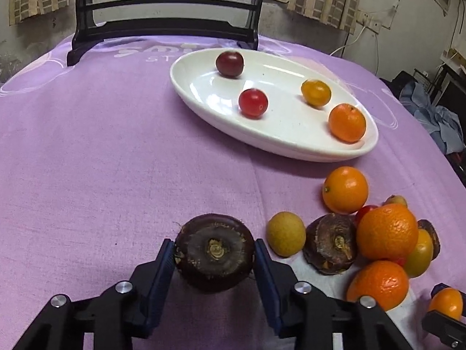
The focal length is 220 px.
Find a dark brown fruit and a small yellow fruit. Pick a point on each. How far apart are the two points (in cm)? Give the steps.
Dark brown fruit: pixel (214, 247), depth ≈ 10.8 cm
Small yellow fruit: pixel (285, 229), depth ≈ 12.8 cm
Gap across the image ≈ 4.3 cm
Depth gap = 12.8 - 10.8 = 2.0 cm
Total distance = sqrt(gap across the image^2 + depth gap^2) = sqrt(4.3^2 + 2.0^2) = 4.7 cm
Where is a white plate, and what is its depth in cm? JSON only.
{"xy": [291, 128], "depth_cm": 22.0}
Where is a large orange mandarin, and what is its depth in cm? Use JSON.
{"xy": [386, 230], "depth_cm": 9.8}
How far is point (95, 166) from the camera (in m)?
0.160
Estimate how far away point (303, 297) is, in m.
0.070
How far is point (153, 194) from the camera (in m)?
0.153
